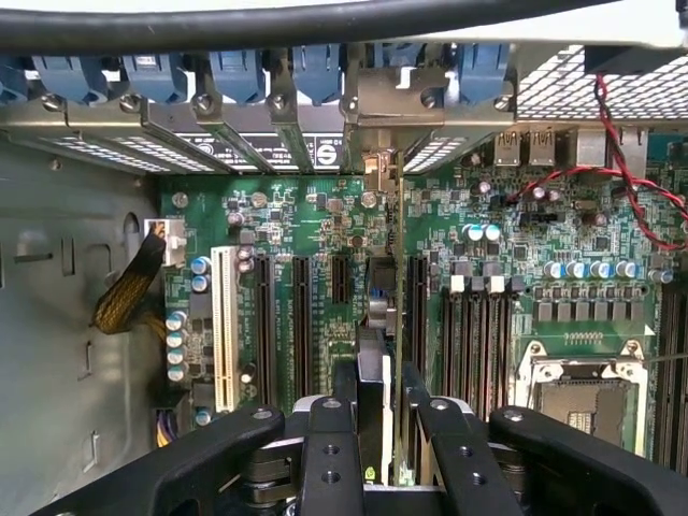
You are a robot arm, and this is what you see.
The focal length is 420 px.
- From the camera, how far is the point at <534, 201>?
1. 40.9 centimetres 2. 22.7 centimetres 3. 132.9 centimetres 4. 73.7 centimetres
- 2
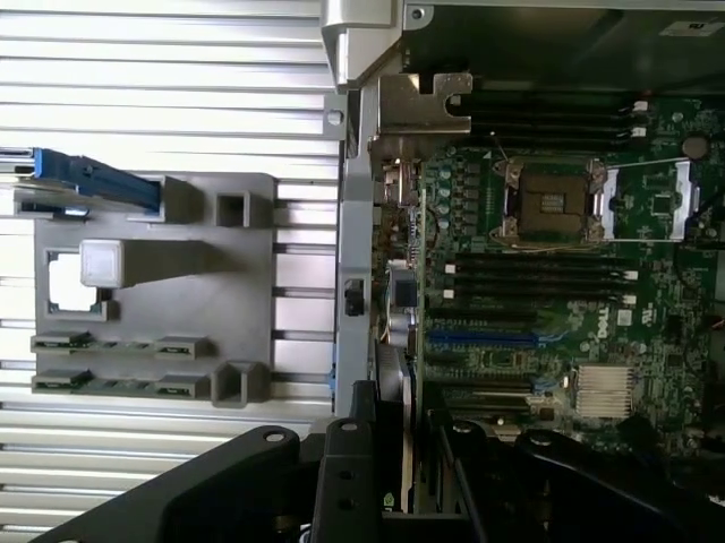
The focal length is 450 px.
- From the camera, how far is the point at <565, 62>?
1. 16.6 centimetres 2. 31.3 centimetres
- 2
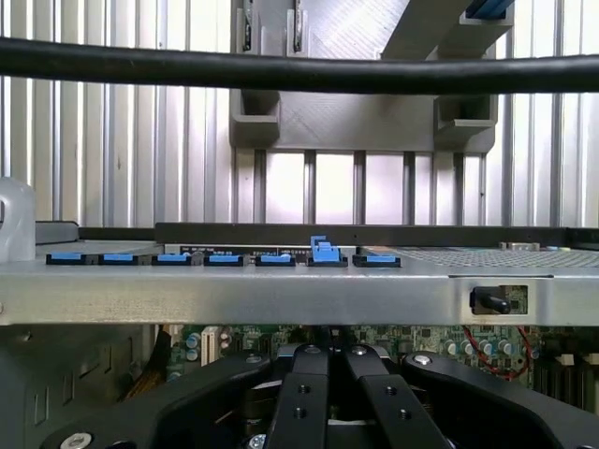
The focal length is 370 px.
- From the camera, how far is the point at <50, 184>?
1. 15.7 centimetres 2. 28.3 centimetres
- 2
